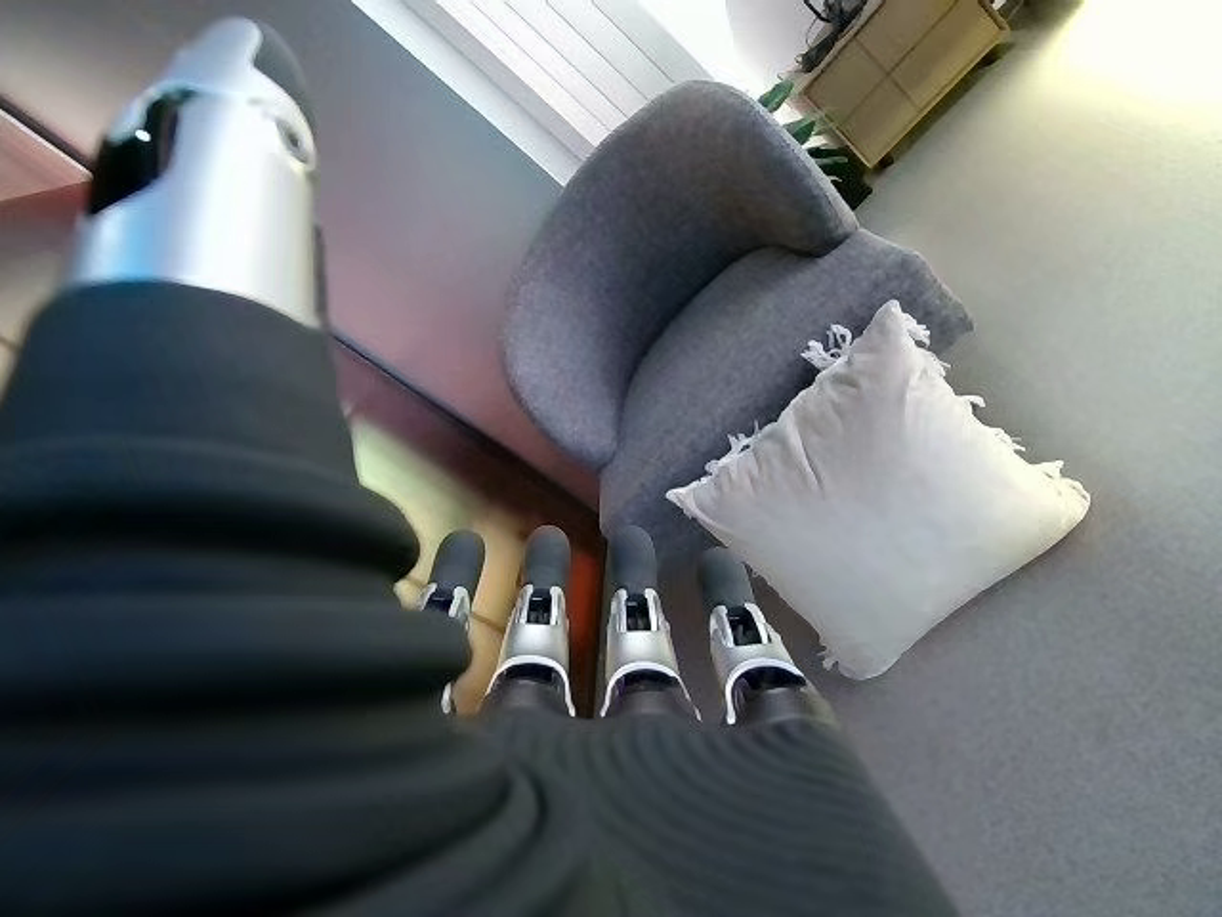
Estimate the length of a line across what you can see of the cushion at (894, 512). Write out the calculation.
Physical span ≈ 34.4 cm
Edges: (791, 403), (973, 596)
Apparent span = √((973 - 791)² + (596 - 403)²) = 265 px
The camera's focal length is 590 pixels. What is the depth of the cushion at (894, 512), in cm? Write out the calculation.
Distance = focal length × physical span / apparent span = 590 × 34.4 / 265 = 76.6 cm
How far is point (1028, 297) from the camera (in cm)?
113.9
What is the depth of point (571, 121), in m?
1.933
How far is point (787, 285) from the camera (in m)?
0.999
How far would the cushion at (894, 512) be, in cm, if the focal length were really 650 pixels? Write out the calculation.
Distance = focal length × physical span / apparent span = 650 × 34.4 / 265 = 84.4 cm
